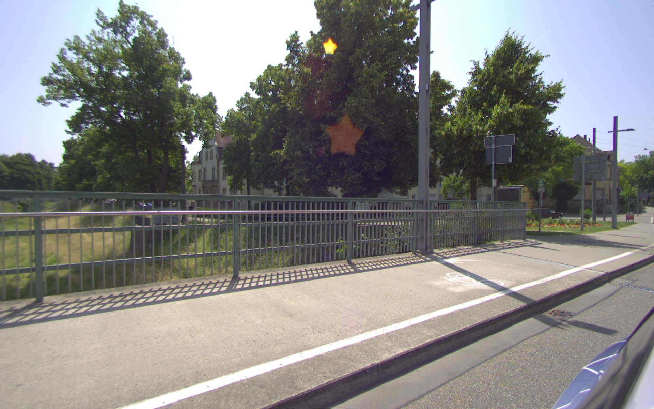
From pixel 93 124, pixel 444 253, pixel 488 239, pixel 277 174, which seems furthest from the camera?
pixel 93 124

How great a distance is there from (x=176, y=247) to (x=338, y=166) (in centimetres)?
1639

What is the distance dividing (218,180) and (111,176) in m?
17.0

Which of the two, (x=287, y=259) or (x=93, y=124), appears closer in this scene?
(x=287, y=259)

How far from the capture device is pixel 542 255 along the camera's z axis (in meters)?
8.35

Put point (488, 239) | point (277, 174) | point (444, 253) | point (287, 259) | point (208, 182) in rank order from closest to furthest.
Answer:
point (444, 253)
point (488, 239)
point (287, 259)
point (277, 174)
point (208, 182)

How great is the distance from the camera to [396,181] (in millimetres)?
20775

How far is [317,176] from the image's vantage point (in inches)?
703

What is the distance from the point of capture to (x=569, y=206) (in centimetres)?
6153

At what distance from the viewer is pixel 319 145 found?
2106cm

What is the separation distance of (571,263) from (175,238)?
30159mm

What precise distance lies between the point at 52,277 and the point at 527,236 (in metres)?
32.6

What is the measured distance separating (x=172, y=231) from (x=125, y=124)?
11.0m

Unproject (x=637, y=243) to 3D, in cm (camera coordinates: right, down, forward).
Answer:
(1147, 149, 1233)

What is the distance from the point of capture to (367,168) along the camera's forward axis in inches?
751

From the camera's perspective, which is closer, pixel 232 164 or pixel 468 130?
pixel 468 130

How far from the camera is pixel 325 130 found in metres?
18.5

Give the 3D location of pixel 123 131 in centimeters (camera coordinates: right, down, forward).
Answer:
(-1817, -610, 3092)

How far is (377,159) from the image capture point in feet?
61.8

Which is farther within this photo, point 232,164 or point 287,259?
point 232,164

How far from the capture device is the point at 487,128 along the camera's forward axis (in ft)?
48.8

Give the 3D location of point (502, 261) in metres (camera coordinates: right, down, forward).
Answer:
(3.97, 1.30, 7.45)

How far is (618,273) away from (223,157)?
28029mm
